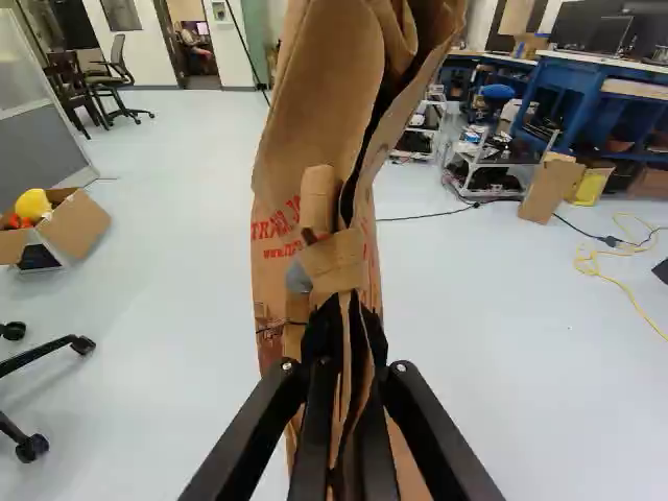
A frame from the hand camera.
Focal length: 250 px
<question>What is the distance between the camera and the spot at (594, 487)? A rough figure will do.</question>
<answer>0.7 metres.</answer>
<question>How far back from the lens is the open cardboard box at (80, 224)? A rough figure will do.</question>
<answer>1.4 metres.</answer>
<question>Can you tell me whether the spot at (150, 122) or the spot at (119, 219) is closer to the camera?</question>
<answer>The spot at (119, 219).</answer>
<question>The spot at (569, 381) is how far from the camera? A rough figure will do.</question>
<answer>1.0 metres.</answer>
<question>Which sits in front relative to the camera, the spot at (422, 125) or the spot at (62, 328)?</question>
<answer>The spot at (62, 328).</answer>
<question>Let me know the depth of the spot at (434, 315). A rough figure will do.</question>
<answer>1.2 metres.</answer>
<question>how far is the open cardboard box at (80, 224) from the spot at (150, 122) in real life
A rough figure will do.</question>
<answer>3.3 metres.</answer>
